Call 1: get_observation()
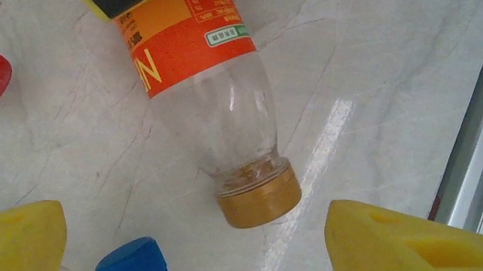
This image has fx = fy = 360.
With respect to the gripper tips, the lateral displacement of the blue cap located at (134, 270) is 26 millimeters left.
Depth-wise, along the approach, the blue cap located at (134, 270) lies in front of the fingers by 34 millimeters.
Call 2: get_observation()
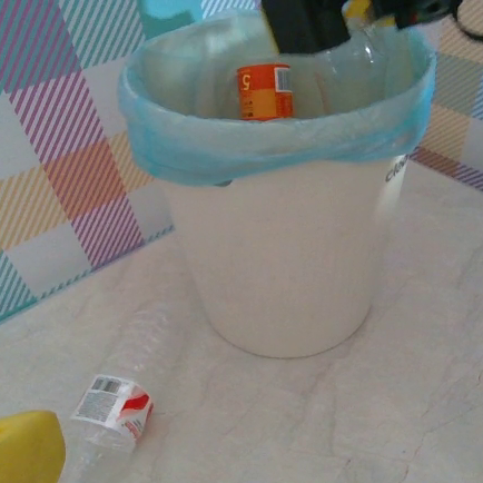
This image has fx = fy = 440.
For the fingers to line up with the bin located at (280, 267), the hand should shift 6 millimeters right.
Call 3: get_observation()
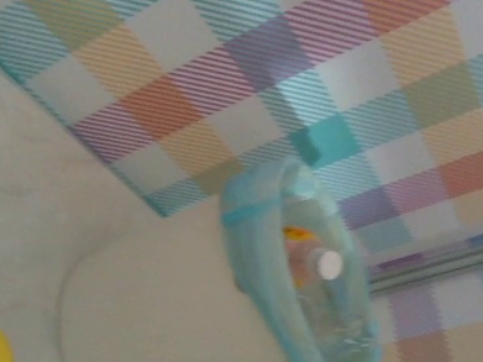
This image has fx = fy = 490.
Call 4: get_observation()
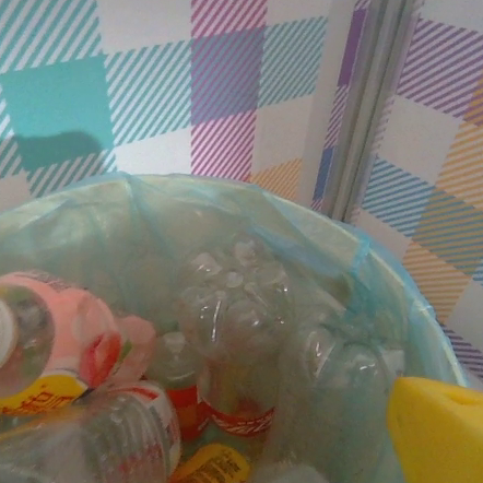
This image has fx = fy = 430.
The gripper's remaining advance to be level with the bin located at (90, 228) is 200 millimeters.
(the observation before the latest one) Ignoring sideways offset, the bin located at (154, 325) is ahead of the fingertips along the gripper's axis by 296 millimeters.
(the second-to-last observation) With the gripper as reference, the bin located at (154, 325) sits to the left.
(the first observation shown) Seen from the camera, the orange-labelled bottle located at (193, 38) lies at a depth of 152 millimeters.
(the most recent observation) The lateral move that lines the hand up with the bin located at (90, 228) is 67 millimeters left.
